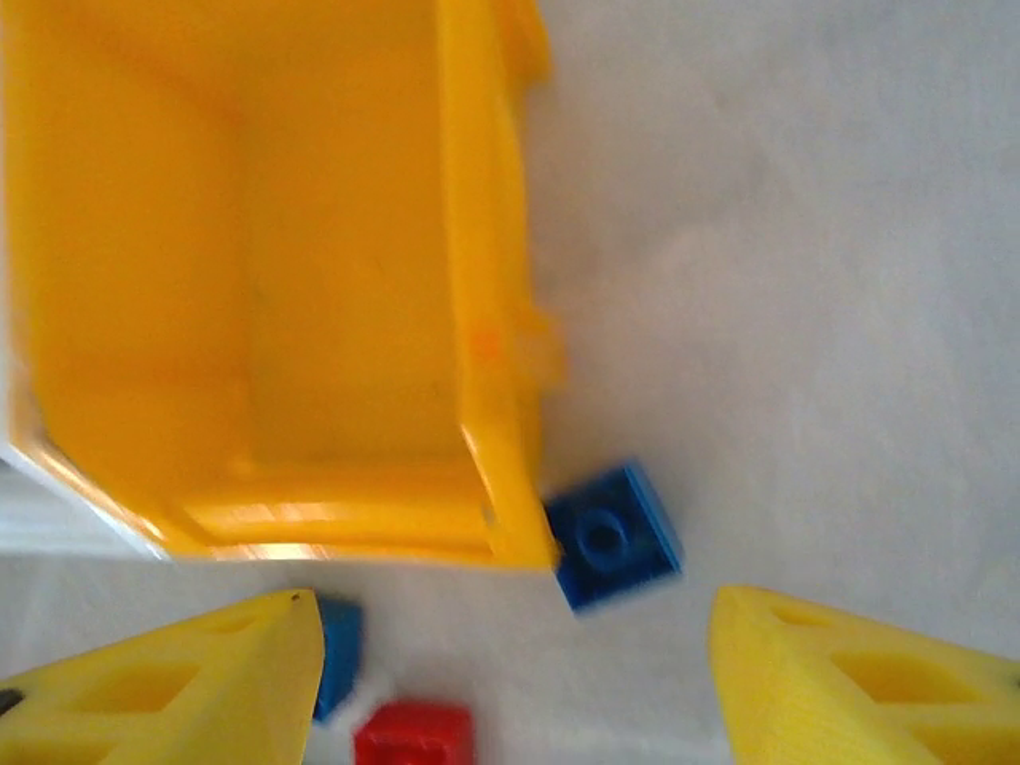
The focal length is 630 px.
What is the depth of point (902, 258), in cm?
16.5
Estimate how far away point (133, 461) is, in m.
0.161
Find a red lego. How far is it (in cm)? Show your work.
Location: (415, 737)
Edges: (357, 731), (474, 731)
Size in pixels = 474 - 357 = 117 px
Actual size: about 3.6 cm
Distance from the camera = focal length * actual size / size in pixels = 630 * 3.6 / 117 = 19.4 cm
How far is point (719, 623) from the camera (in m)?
0.088
